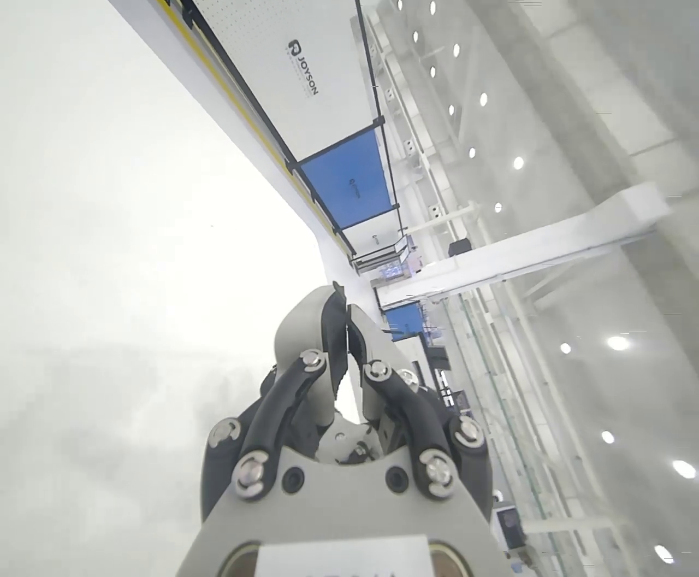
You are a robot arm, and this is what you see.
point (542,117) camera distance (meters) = 3.57
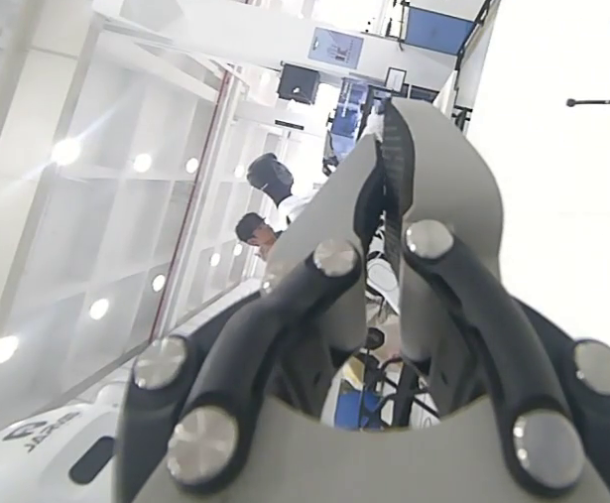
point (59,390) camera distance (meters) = 8.01
